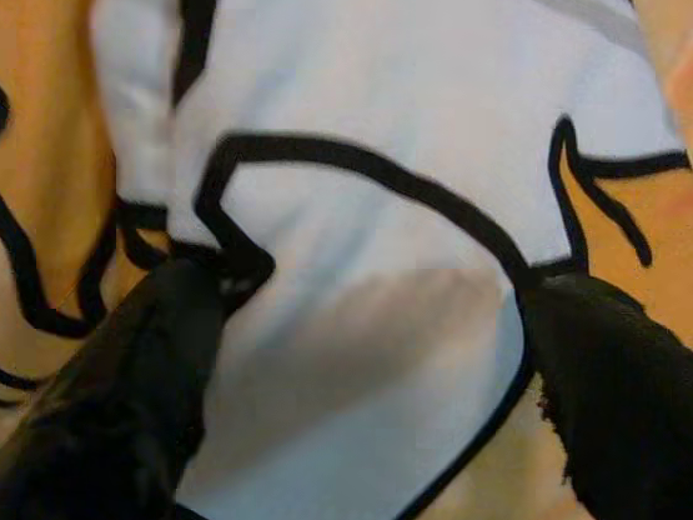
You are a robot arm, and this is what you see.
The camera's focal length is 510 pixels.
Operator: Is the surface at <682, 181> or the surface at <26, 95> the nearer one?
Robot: the surface at <26, 95>
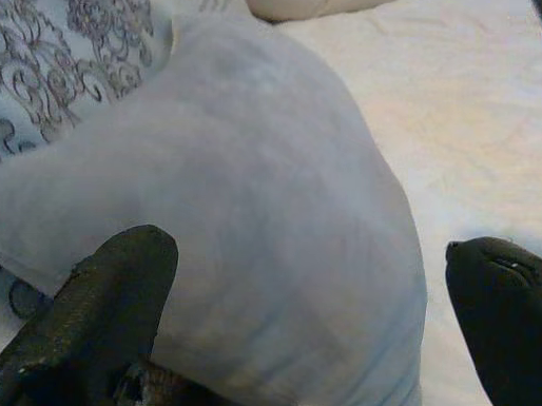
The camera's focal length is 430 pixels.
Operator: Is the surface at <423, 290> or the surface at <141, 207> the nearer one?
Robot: the surface at <141, 207>
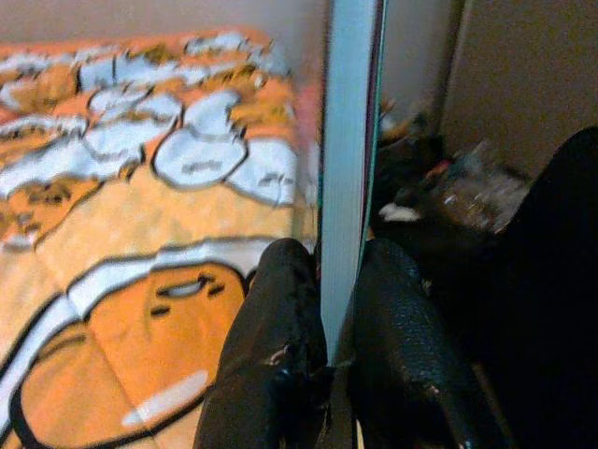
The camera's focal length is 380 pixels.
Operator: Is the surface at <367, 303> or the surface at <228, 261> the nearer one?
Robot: the surface at <367, 303>
